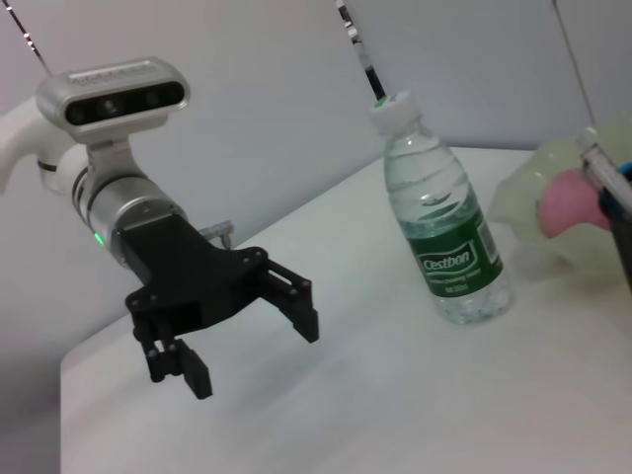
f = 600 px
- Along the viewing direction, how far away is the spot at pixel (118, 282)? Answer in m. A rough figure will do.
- 0.85 metres
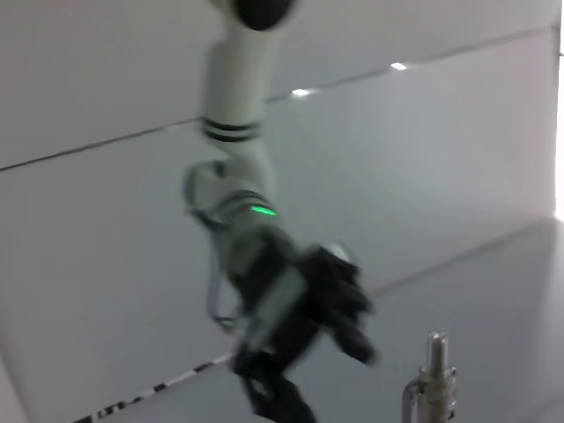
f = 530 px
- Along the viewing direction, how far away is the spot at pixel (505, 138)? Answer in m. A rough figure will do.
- 1.03 metres
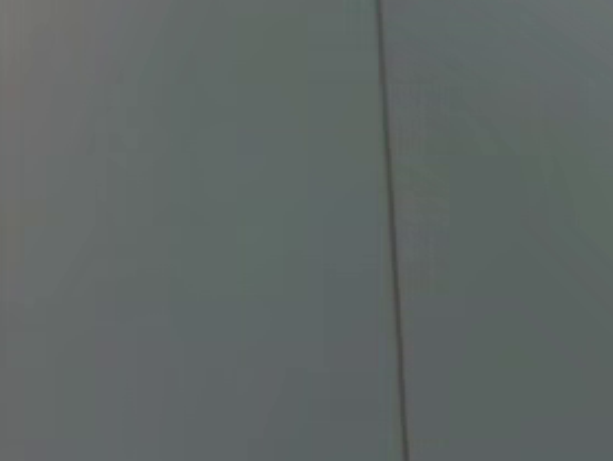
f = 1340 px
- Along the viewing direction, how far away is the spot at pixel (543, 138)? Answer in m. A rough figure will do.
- 0.52 metres
